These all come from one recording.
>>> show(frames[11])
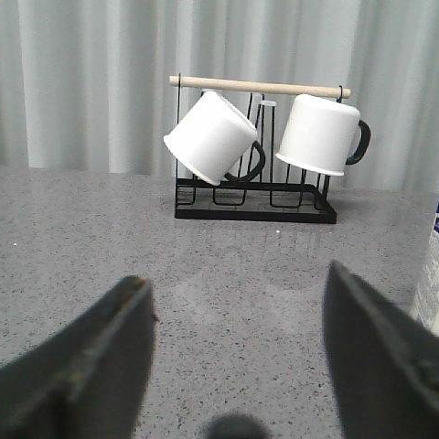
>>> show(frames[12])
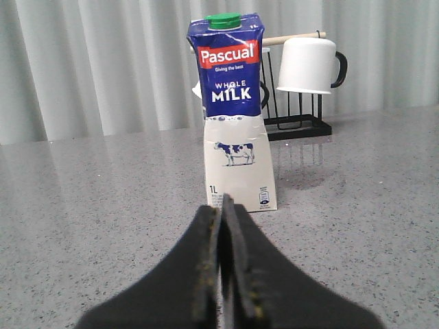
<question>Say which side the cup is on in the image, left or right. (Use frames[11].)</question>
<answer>Right</answer>
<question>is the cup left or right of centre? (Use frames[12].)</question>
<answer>Right</answer>
